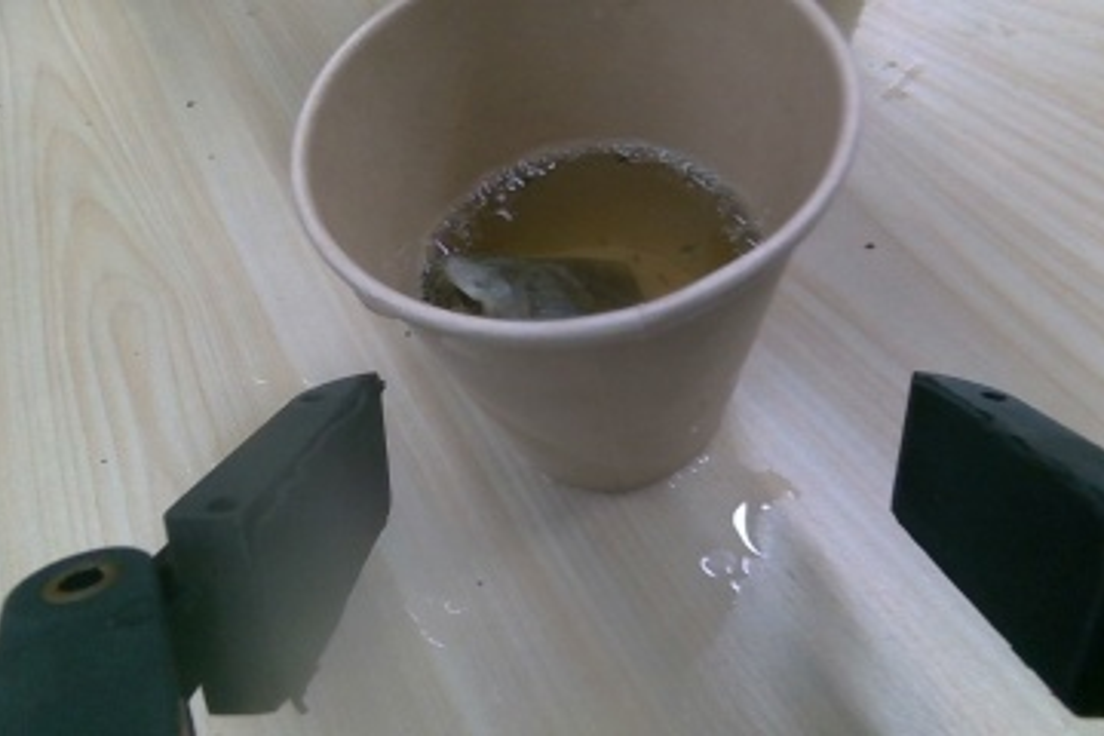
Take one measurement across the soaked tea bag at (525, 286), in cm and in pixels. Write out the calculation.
Actual size ≈ 3.7 cm
Endpoints: (427, 286), (636, 286)
Size in the image = 636 − 427 = 209 px
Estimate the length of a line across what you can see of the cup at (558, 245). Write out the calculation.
Actual size ≈ 5.6 cm
Endpoints: (317, 245), (795, 245)
Size in the image = 795 − 317 = 478 px
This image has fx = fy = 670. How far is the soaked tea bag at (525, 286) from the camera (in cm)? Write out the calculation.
Distance from the camera = focal length × actual size ÷ size in the image = 670 × 3.7 ÷ 209 = 11.9 cm
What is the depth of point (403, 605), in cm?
13.8
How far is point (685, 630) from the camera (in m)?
0.129
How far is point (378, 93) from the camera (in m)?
0.103
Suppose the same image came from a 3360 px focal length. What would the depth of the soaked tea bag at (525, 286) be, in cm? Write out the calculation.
Distance from the camera = focal length × actual size ÷ size in the image = 3360 × 3.7 ÷ 209 = 59.5 cm
